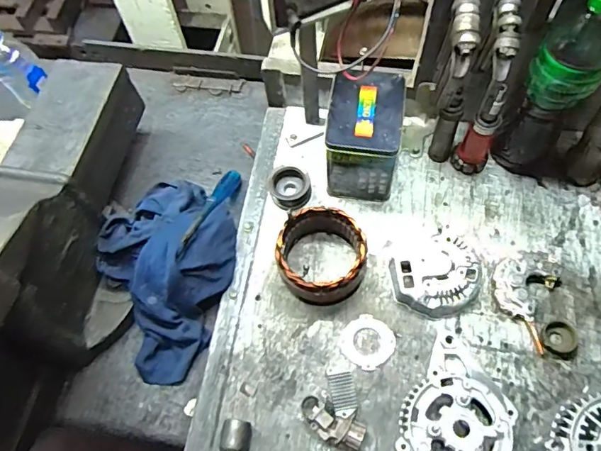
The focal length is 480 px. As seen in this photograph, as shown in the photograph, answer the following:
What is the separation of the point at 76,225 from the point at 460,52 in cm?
47.3

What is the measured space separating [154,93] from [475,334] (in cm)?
65.2

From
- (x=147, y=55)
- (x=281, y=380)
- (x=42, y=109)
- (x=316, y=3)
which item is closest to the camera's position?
(x=316, y=3)

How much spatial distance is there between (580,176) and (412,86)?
261mm

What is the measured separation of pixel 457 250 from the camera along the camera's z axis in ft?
2.00

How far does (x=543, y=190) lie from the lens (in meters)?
0.68

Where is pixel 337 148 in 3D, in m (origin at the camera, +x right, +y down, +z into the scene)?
(0.046, -0.095, 0.594)

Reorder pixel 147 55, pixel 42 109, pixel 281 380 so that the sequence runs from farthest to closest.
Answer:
1. pixel 147 55
2. pixel 42 109
3. pixel 281 380

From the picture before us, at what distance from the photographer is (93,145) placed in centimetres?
62.2

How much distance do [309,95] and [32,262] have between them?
416mm

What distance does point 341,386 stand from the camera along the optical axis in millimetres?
566

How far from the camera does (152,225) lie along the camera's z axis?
63.1cm

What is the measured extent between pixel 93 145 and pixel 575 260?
0.65 m

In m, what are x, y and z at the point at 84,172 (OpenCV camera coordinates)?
(-0.275, -0.067, 0.612)

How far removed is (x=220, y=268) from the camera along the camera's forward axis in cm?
63.9

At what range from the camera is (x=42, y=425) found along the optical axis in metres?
0.58

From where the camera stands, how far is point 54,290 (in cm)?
55.4

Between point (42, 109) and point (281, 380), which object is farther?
point (42, 109)

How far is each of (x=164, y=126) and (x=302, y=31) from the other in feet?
1.09

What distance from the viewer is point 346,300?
62.5cm

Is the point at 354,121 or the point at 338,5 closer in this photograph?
the point at 338,5

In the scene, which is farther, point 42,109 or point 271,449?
point 42,109

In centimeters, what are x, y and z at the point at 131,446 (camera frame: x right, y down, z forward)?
(-47.0, 61.4, 133.3)
